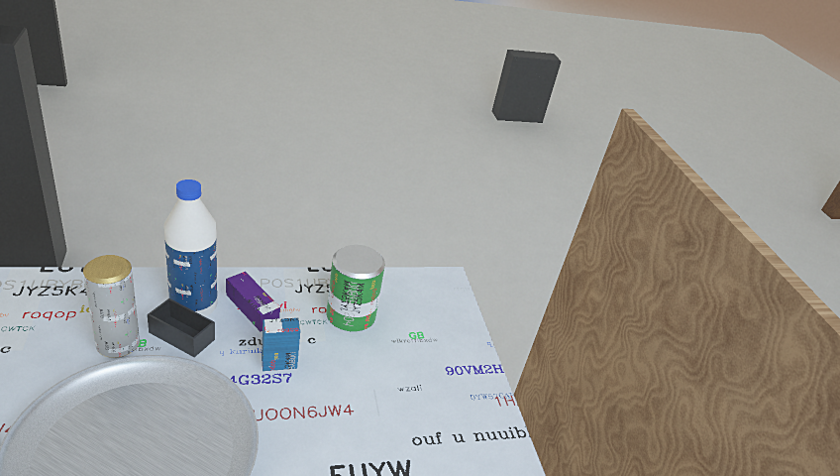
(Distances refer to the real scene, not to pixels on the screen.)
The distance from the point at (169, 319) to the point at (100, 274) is 158 millimeters.
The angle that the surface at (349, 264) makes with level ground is 0 deg.
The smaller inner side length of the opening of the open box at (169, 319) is 35 millimeters.
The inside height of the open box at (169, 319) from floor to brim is 32 millimeters.
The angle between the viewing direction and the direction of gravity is 54 deg.
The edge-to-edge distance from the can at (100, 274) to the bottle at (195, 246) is 60 millimeters.
